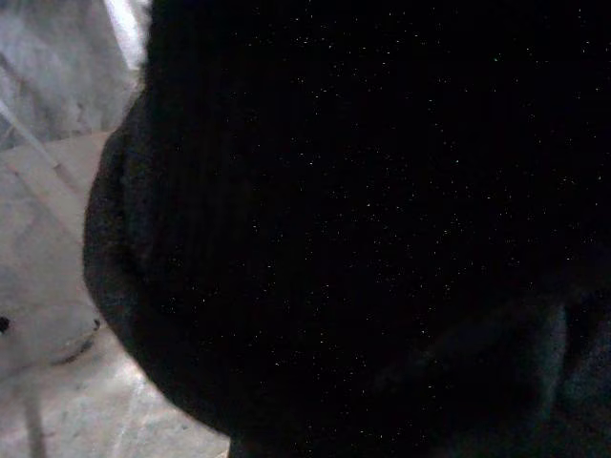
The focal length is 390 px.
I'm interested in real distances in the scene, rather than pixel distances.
How far is it from point (28, 379) over to point (20, 78)?
26.5 inches

Give the depth of point (109, 70) relative to the camera.
35.5 inches

How much distance separates the camera from point (69, 62)?
35.8 inches

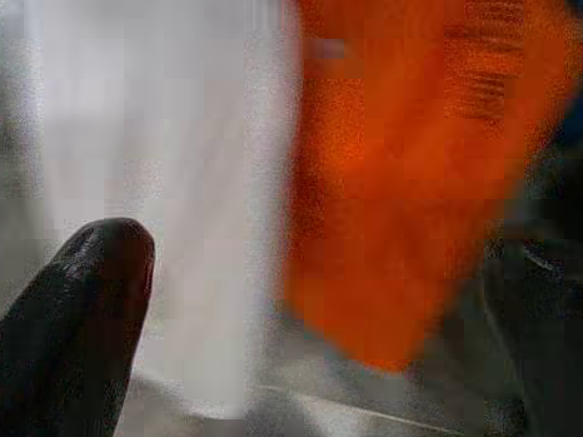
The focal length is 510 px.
How far is it from point (63, 372) over to point (41, 408)?
0.2 inches

Give the depth of point (454, 388) relative to the camera.
36.3 inches

How much distance separates the camera from point (41, 408)?
2.3 inches

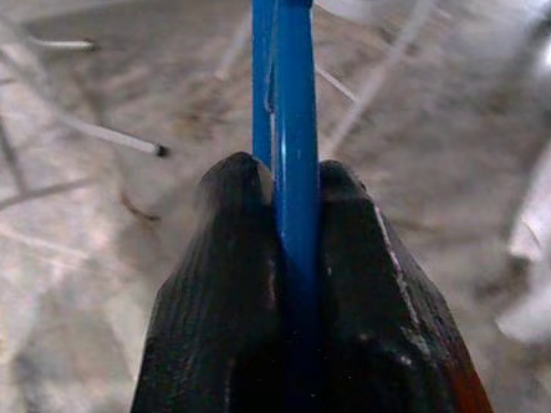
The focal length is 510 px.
How far is it from point (459, 246) over to point (531, 301)?
11.0 inches

Give the depth of point (46, 173) relative to the camera.
40.1 inches

How much distance separates the camera from point (531, 301)?
30.0 inches

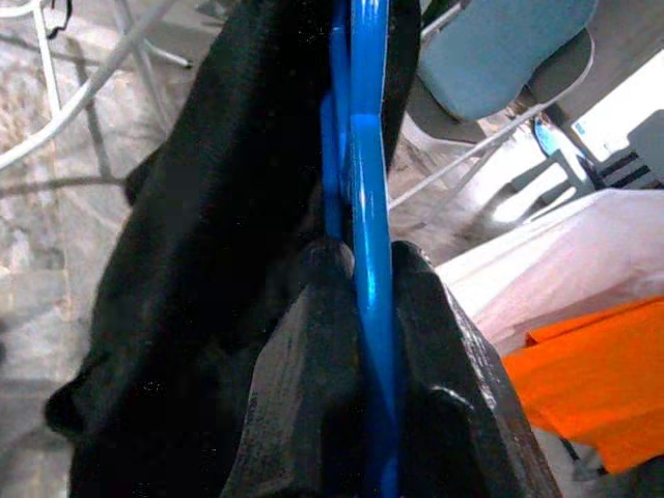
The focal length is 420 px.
How far is it from point (527, 245) over to point (57, 145)?
39.1 inches

Give the depth of point (83, 241) relative to the camera.
33.8 inches

How much distance separates the camera from point (527, 245)?
27.5 inches

